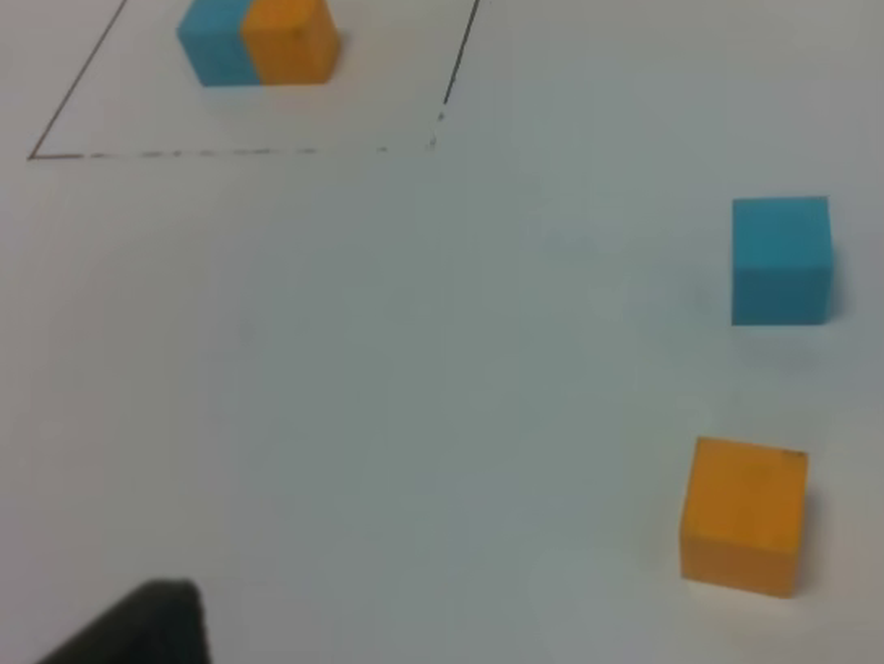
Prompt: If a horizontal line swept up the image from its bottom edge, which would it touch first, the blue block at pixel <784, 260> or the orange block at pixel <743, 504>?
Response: the orange block

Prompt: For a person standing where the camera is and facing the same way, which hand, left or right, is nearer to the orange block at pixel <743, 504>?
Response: right

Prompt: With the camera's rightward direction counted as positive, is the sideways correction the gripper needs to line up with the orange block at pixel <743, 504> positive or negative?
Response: positive

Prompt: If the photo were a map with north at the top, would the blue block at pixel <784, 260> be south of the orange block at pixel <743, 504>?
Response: no

